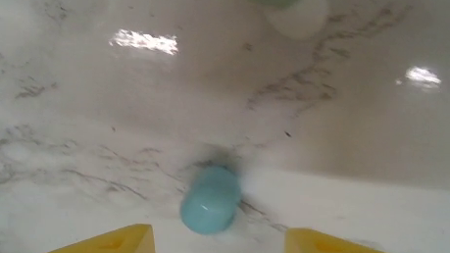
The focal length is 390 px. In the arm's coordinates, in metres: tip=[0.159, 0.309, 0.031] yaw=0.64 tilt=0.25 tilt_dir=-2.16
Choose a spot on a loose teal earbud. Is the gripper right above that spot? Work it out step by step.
Loose teal earbud: pixel (210, 199)
Going straight down, the gripper lands at: (232, 198)
Gap right in the image ≈ -0.005 m
Gap up in the image ≈ 0.000 m
Image right, in the arm's axes = (cos(yaw), sin(yaw)) = (cos(0.64), sin(0.64)) = (0.802, 0.597)
Image up, in the arm's axes = (-sin(yaw), cos(yaw)) = (-0.597, 0.802)
Move = gap right × image right + gap up × image up = -0.005 × (0.802, 0.597) + 0.000 × (-0.597, 0.802) = (-0.004, -0.003) m
New position = tip + move = (0.159, 0.309) + (-0.004, -0.003) = (0.155, 0.306) m
Distance to move = √((-0.004)² + (-0.003)²) = 0.005 m
Lined up (within 0.02 m)? 0.005 < 0.02, so yes
